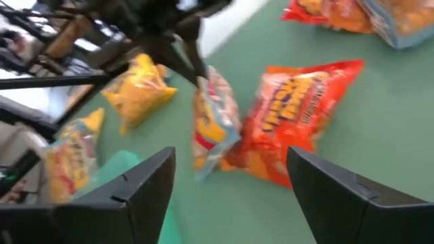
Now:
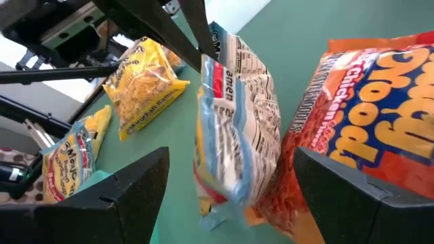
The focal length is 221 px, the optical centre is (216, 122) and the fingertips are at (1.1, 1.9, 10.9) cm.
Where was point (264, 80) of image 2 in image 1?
[228, 89]
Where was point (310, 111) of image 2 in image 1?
[256, 105]
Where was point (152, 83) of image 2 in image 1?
[149, 89]
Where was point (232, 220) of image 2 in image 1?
[217, 168]
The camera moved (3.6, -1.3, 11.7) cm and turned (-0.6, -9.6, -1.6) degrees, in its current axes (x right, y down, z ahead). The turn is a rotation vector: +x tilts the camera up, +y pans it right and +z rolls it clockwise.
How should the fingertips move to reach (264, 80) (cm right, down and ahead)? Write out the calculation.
In image 1: (228, 89)
Lens distortion: small
With the camera's turn undone = (228, 89) rotated by (0.6, 9.6, 1.6) degrees = (267, 87)
Shift in y = 87 - 80 = 7 px, too small to triangulate
Estimated depth ≈ 16.2 cm
Right of the camera = (x - centre x) × depth / focal length = (264 - 216) × 16.2 / 221 = 3.5 cm
Down from the camera = (y - centre y) × depth / focal length = (80 - 122) × 16.2 / 221 = -3.1 cm
Offset = (right, down, depth) - fingertips = (3.5, -3.1, 16.2) - (1.1, 1.9, 10.9) = (2.4, -5.0, 5.3) cm
Between the fingers? no
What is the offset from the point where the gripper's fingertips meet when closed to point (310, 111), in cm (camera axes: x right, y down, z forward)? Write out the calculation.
In image 1: (256, 105)
Lens distortion: small, but the shift is too small to rely on once the turn is undone
Estimated depth ≈ 14.0 cm
Right of the camera = (x - centre x) × depth / focal length = (310 - 216) × 14.0 / 221 = 6.0 cm
Down from the camera = (y - centre y) × depth / focal length = (111 - 122) × 14.0 / 221 = -0.7 cm
Offset = (right, down, depth) - fingertips = (6.0, -0.7, 14.0) - (1.1, 1.9, 10.9) = (4.9, -2.6, 3.1) cm
Between the fingers? no
